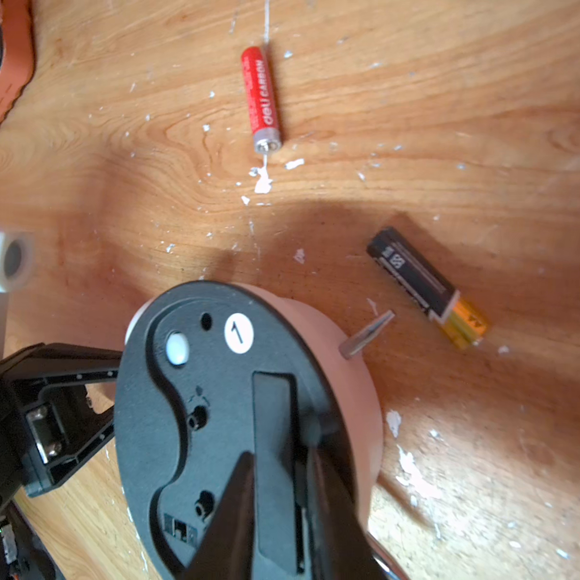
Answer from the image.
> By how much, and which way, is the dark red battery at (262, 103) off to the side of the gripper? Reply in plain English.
From here, 0.012m left.
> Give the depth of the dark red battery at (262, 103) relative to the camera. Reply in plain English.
Roughly 0.160m from the viewpoint.
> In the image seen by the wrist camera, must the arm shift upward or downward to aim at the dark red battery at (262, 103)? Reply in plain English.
Camera frame says up.
